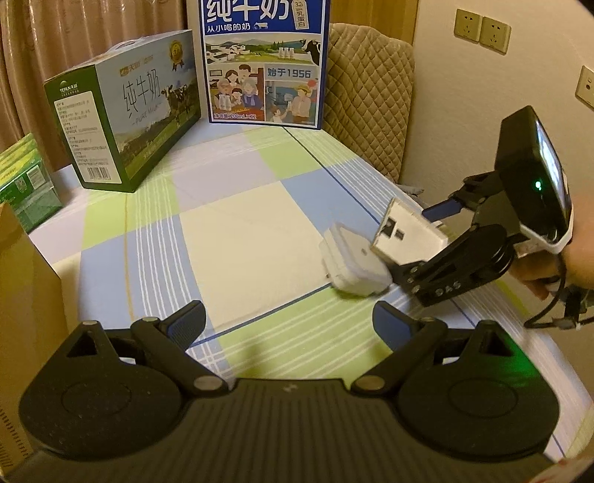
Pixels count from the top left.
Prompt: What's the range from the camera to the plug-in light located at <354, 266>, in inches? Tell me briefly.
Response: The plug-in light located at <354, 266> sits about 9.0in away.

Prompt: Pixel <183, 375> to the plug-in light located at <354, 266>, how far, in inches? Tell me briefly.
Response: It's about 7.4in.

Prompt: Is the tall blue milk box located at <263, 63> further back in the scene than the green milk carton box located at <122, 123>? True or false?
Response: true

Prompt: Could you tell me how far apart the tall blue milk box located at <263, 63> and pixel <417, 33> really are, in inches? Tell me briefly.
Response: The distance is about 22.9in.

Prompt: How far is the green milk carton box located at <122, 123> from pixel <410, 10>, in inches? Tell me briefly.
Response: 32.2in or so.

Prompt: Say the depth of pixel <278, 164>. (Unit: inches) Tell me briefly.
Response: Pixel <278, 164> sits about 16.3in away.

